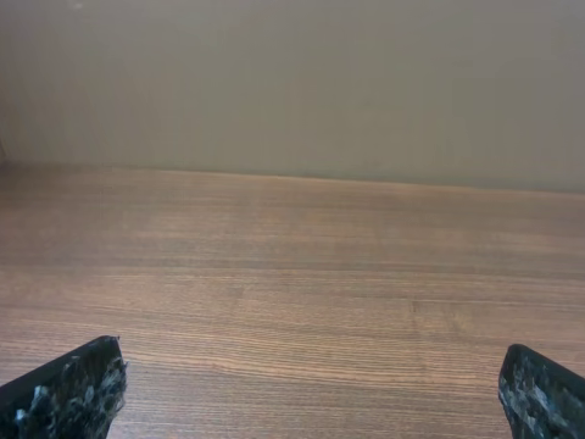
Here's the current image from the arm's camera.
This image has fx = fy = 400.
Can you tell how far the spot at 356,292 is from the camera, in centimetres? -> 38.4 centimetres
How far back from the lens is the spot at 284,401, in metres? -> 0.280 metres
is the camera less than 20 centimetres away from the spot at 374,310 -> no
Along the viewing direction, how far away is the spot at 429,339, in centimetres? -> 32.9 centimetres
